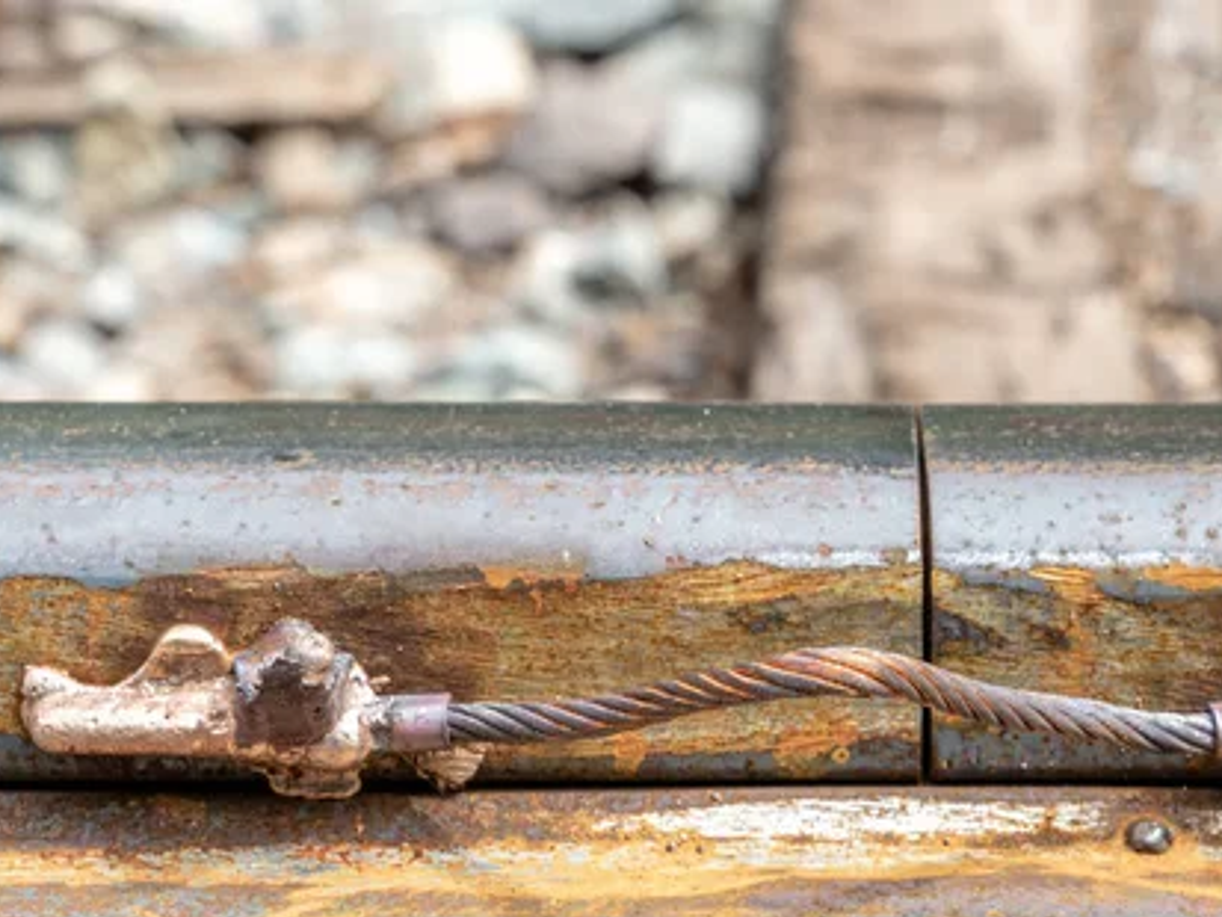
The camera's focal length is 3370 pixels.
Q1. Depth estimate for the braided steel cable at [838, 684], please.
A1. about 39.5 centimeters

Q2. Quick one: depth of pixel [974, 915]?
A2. about 40.2 centimeters

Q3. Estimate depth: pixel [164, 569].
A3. about 41.0 centimeters

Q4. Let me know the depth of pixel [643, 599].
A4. about 41.4 centimeters

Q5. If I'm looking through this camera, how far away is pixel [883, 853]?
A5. about 41.6 centimeters

